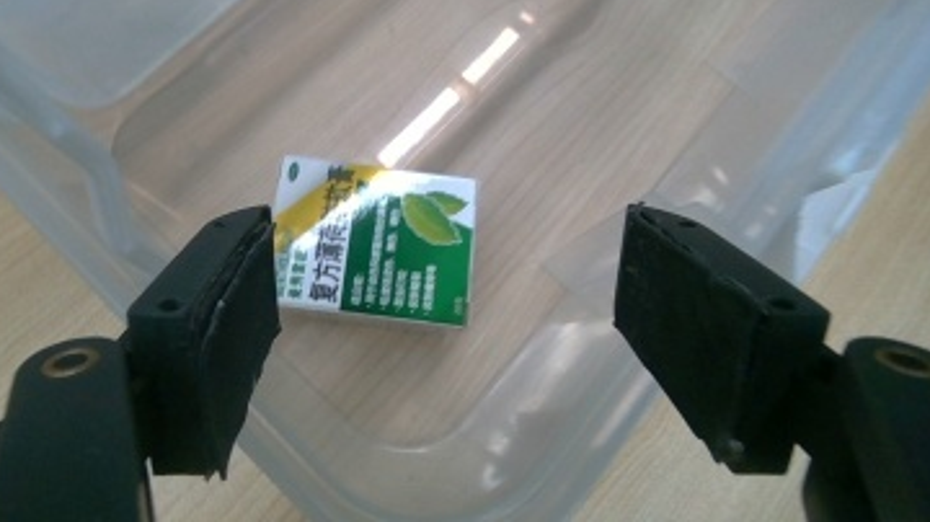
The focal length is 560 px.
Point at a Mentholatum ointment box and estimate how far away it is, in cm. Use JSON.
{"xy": [373, 220], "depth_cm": 16.5}
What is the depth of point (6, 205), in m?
0.209
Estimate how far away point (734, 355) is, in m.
0.070
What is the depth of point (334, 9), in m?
0.240
